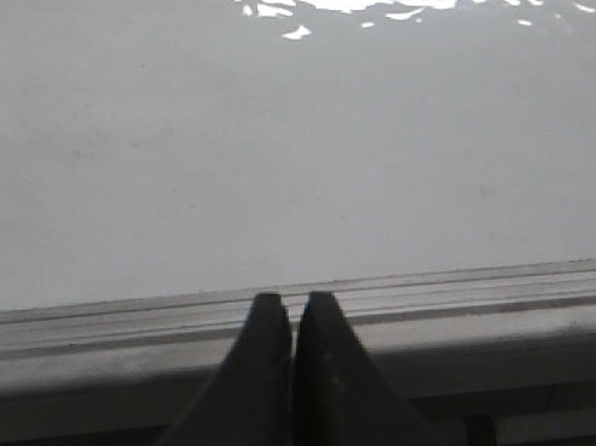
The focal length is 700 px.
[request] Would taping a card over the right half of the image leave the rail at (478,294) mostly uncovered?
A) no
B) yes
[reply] A
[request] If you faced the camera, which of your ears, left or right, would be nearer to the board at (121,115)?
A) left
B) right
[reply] B
